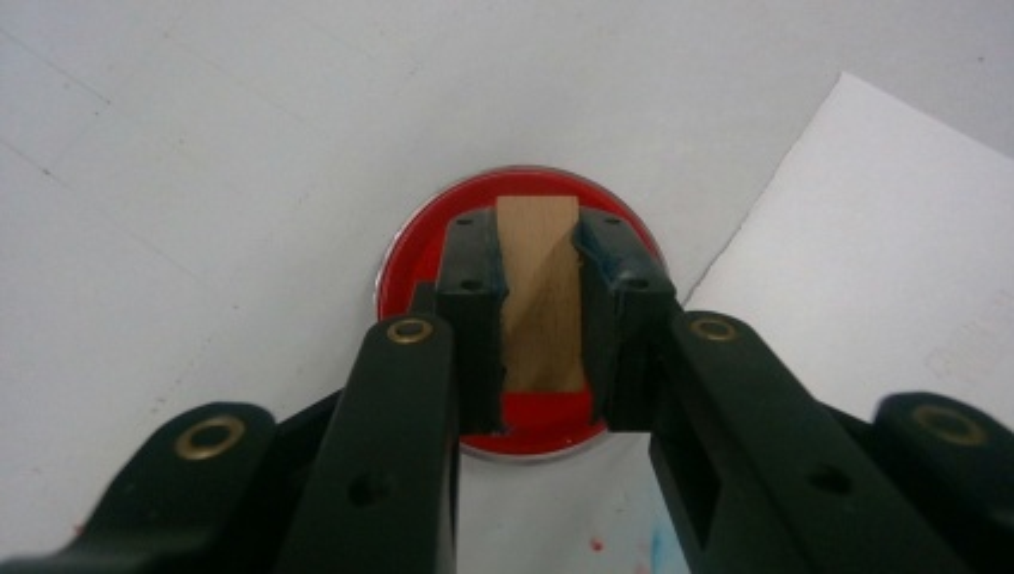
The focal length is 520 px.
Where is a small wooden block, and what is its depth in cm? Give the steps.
Position in the image: (541, 292)
Endpoints: (536, 198), (544, 394)
Span in pixels = sqrt((544 - 536)^2 + (394 - 198)^2) = 196 px
Physical span ≈ 3.8 cm
Distance = focal length * physical span / span in pixels = 520 * 3.8 / 196 = 10.1 cm
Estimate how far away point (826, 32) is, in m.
0.16
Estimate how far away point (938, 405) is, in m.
0.07
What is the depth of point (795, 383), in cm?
6.6
